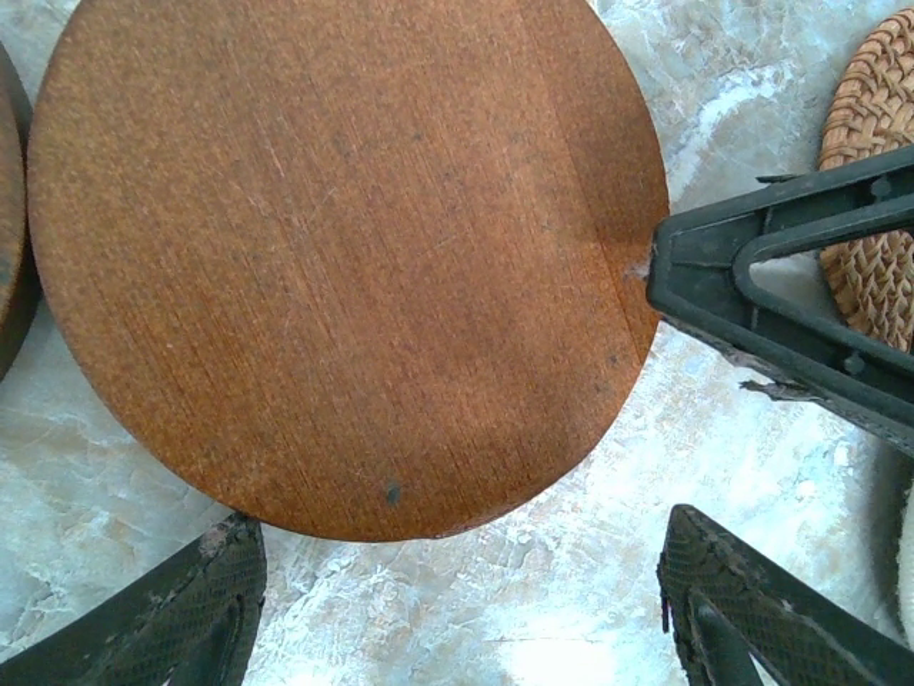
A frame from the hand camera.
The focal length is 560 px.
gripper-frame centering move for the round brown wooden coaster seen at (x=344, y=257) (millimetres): left: 19, up: 44
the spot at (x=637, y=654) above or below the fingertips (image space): below
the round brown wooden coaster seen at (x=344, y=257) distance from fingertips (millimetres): 51
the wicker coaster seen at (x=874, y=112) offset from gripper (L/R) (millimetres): right: 107
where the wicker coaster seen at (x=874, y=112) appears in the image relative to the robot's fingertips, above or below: above
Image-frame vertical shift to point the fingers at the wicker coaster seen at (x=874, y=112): up
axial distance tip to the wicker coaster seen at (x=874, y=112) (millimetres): 86
